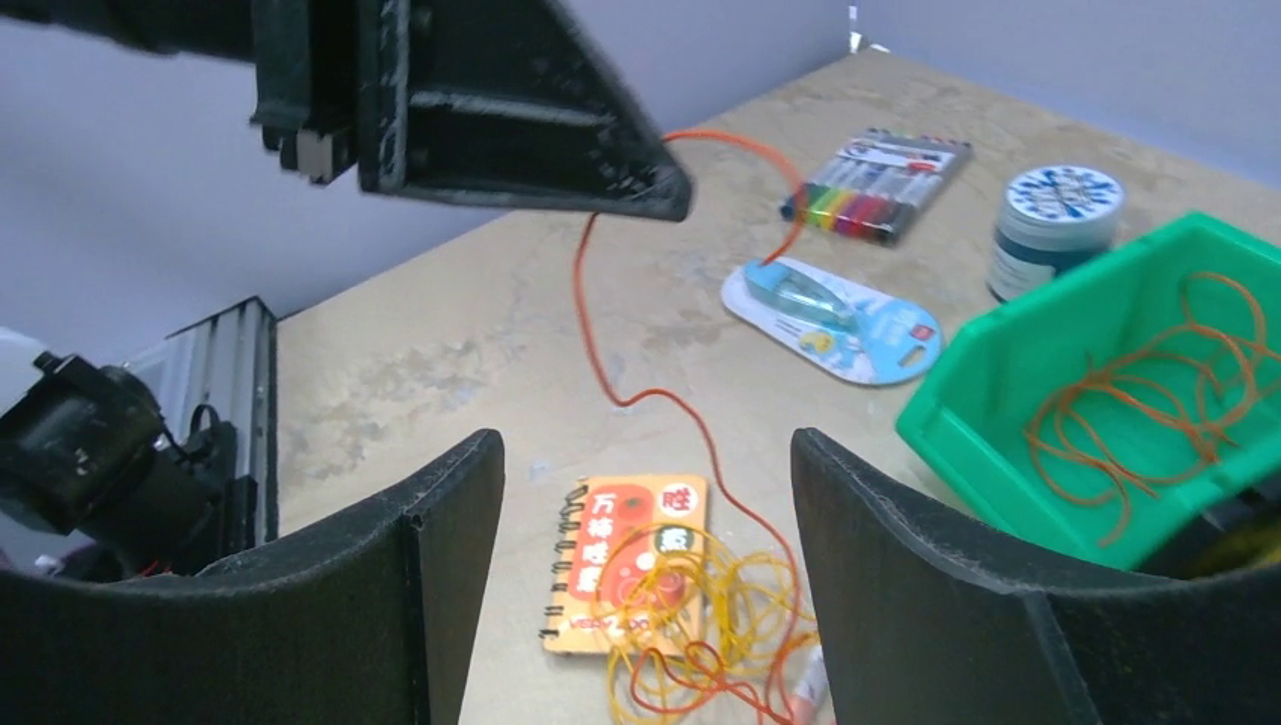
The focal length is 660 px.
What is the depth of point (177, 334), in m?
0.67
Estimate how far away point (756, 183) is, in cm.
59.8
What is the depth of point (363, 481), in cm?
46.4
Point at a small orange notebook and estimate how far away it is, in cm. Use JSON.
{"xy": [620, 505], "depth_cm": 38.0}
